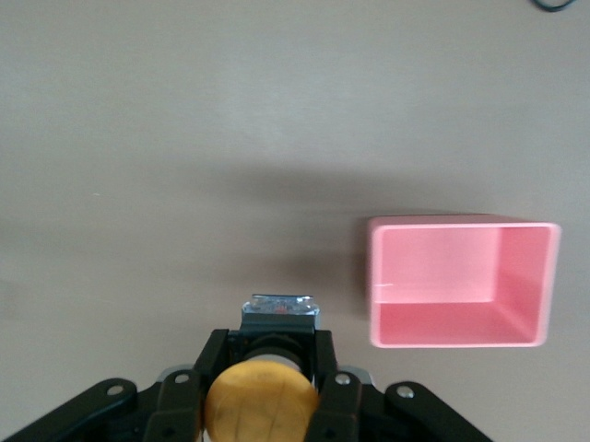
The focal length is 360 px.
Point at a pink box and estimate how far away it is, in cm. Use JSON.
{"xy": [457, 280], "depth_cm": 36.1}
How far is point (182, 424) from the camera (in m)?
0.089
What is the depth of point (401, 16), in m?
0.313
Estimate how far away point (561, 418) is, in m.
0.392
